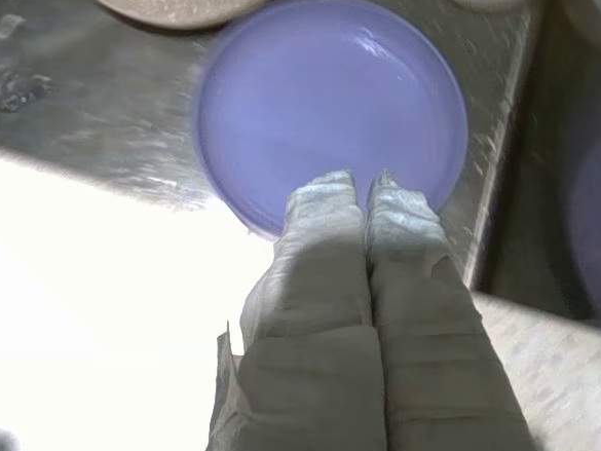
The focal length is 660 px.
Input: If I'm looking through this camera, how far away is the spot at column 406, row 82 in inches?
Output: 20.0
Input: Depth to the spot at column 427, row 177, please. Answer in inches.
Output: 19.0
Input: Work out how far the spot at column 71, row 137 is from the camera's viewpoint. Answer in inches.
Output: 19.6
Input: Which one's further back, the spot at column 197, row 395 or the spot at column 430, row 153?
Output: spot at column 430, row 153
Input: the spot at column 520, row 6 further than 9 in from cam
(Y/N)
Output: Y
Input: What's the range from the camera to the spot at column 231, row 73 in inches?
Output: 19.8
